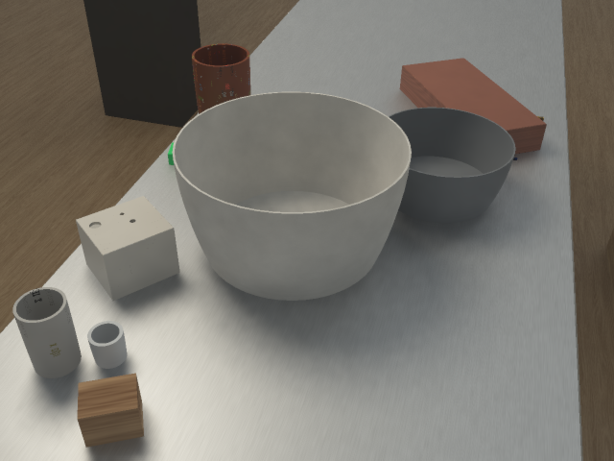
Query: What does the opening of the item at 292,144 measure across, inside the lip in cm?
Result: About 22.8 centimeters
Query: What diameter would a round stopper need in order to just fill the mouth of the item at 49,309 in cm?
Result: About 3.7 centimeters
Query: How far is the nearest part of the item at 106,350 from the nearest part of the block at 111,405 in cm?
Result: About 4.1 centimeters
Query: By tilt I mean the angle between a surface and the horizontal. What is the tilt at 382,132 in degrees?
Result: About 86°
